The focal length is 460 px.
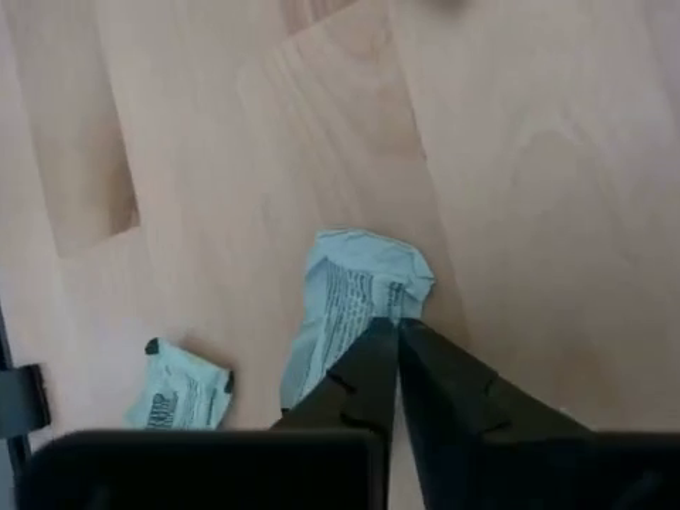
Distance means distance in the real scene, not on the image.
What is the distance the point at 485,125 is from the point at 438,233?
1.03 inches

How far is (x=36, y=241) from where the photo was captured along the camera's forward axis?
6.38 inches

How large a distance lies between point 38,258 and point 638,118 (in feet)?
0.599

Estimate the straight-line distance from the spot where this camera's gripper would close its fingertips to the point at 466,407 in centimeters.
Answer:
4.5

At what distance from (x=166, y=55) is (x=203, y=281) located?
66 mm

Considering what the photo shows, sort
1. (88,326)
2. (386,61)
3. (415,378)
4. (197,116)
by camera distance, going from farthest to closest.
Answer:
(88,326), (197,116), (386,61), (415,378)

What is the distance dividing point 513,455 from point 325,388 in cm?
3.0

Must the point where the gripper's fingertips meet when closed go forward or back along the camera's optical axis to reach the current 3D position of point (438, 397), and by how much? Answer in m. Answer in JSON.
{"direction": "back", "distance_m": 0.036}

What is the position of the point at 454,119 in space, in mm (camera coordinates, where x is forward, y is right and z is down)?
(104, 26, -31)

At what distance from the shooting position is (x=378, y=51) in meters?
0.109

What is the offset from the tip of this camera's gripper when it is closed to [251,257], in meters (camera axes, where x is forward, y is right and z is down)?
(0.020, -0.038, -0.019)

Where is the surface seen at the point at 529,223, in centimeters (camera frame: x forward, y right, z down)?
(9.9, 4.1, -0.7)

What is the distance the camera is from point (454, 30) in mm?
102

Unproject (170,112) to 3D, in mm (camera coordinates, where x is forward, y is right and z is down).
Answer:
(134, -49, -41)

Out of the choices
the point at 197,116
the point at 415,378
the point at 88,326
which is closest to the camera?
the point at 415,378

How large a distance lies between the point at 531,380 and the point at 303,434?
0.083 metres

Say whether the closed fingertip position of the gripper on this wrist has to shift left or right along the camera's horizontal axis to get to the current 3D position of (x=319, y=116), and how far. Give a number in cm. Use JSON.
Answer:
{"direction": "left", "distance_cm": 1.8}

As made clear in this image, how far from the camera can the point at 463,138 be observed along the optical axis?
0.338 feet

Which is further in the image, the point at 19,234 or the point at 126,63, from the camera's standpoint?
the point at 19,234

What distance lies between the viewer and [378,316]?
0.350ft

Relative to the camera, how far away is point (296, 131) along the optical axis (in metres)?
0.120

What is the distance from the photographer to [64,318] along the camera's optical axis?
16.0 cm

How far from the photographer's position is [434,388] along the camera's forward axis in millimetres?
75

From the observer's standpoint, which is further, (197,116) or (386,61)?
(197,116)

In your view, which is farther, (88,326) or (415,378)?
(88,326)

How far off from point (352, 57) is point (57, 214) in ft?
0.373

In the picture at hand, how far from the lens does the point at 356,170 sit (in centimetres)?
11.5
